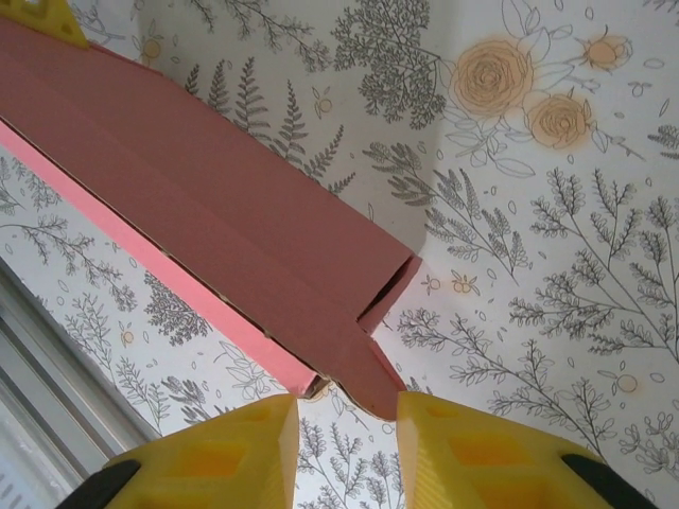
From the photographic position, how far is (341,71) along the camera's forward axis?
23.7cm

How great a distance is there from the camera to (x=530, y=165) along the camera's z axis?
0.216 metres

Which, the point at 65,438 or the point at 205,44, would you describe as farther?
the point at 65,438

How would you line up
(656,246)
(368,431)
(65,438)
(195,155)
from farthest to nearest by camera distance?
1. (65,438)
2. (368,431)
3. (656,246)
4. (195,155)

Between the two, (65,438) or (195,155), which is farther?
(65,438)

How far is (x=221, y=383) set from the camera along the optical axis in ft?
0.882

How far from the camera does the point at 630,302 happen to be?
0.682 feet

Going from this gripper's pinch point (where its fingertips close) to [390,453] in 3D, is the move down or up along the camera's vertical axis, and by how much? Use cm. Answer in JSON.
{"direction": "down", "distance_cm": 8.2}

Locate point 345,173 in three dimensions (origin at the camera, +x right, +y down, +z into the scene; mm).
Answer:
(2, -47, 240)

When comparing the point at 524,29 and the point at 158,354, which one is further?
the point at 158,354

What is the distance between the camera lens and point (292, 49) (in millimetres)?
244

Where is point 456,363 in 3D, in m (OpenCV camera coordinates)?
(0.064, 0.061, 0.231)

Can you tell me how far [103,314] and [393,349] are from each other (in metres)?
0.204

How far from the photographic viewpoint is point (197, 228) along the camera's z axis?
4.30 inches

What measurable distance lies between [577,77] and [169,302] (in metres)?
0.273

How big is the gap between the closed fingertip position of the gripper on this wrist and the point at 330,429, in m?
0.174

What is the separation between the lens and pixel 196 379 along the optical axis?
0.273 metres

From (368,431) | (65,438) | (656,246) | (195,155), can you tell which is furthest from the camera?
(65,438)

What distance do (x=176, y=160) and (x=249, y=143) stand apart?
95 mm

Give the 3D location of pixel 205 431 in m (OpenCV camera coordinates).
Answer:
(-0.024, 0.031, 0.073)

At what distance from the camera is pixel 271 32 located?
0.246 m

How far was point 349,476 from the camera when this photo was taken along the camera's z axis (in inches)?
9.87

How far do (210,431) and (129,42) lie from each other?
0.939 ft

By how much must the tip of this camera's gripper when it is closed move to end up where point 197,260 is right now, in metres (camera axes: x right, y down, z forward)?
(-0.036, -0.034, 0.007)

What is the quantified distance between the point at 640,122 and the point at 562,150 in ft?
0.121

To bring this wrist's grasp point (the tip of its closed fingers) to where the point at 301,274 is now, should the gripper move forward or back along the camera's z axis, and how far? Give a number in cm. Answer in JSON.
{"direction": "forward", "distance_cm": 3.0}

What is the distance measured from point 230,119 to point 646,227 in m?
0.237
